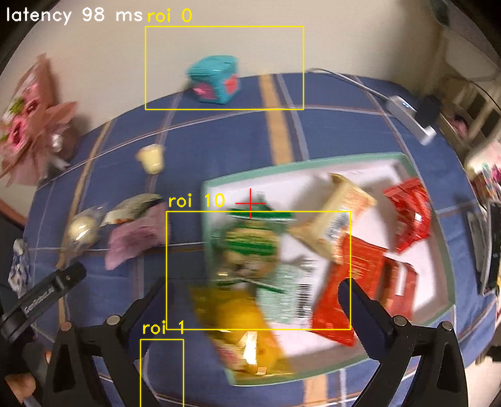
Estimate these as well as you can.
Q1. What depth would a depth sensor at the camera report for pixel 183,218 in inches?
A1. roughly 9.8 inches

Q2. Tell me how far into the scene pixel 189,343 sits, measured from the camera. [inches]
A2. roughly 6.9 inches

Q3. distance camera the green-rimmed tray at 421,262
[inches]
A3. roughly 7.0 inches

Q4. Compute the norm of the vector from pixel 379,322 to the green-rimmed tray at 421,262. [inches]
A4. roughly 8.5 inches

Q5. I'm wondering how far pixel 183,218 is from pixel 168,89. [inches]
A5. roughly 14.4 inches

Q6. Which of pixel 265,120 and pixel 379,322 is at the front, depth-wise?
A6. pixel 379,322

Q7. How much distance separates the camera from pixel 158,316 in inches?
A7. roughly 3.0 inches

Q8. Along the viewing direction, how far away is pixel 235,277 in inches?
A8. roughly 6.6 inches

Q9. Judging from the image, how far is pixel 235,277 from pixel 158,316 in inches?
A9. roughly 3.9 inches

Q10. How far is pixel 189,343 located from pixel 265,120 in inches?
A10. roughly 13.6 inches

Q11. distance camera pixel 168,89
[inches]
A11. roughly 15.9 inches

